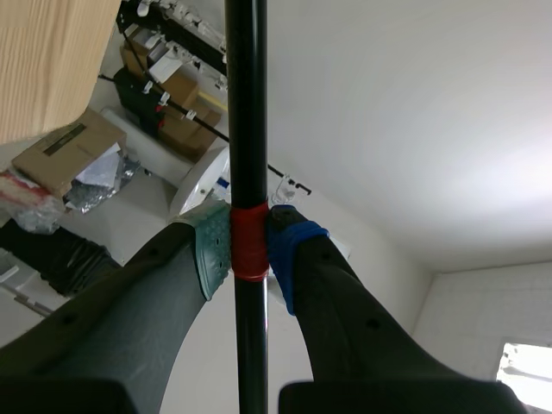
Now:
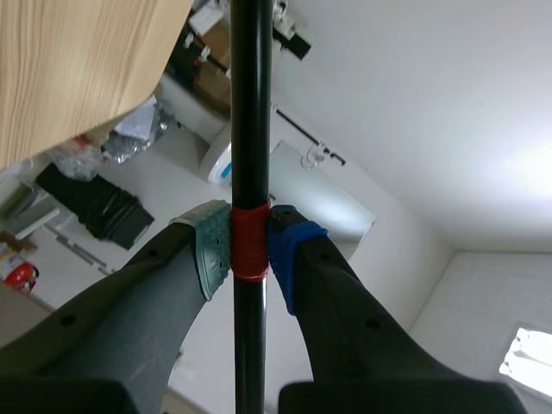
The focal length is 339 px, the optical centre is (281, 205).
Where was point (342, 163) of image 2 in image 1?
[308, 193]
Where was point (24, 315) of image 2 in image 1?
out of view
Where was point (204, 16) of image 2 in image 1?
[164, 66]
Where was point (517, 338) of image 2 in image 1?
[504, 354]
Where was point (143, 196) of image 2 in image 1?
[111, 245]
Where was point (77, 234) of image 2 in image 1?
[39, 292]
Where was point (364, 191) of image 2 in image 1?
[337, 223]
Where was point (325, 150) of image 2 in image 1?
[290, 182]
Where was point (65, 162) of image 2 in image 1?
[24, 216]
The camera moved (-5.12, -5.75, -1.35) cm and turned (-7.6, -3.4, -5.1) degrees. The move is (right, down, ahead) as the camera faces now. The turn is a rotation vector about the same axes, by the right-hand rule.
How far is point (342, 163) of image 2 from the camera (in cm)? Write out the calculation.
Same point in image 1: (308, 193)
Lens distortion: small
Without the rotation = (308, 193) rotated by (7.6, 3.4, 5.1) degrees = (332, 151)
Shift in y = 151 − 163 = -12 px
Pixels from centre = 151 − 205 = -54 px
Depth = (focal length × move down − pixels from centre × move ahead) ÷ shift = (339 × (-5.75) − (-54) × (-1.35)) ÷ (-12) = (-1949.25 − 72.9) ÷ (-12) = -2022.15 ÷ (-12) = 168.5 cm
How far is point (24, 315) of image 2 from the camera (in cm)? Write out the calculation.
Same point in image 1: out of view, so can't triangulate
Depth ≈ 227.7 cm
